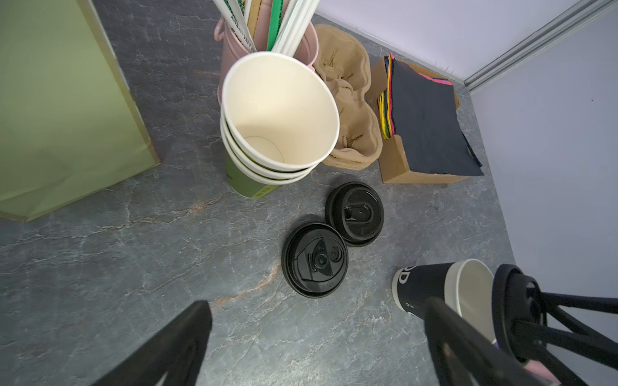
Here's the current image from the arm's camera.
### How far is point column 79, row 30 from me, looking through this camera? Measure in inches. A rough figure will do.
Roughly 4 inches from the viewpoint.

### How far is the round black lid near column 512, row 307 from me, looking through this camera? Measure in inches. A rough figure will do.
Roughly 8 inches from the viewpoint.

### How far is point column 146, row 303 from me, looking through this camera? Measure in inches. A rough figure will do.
Roughly 8 inches from the viewpoint.

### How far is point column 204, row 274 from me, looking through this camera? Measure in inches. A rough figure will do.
Roughly 9 inches from the viewpoint.

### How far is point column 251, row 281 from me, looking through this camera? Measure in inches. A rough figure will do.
Roughly 10 inches from the viewpoint.

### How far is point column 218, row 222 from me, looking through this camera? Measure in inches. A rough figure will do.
Roughly 10 inches from the viewpoint.

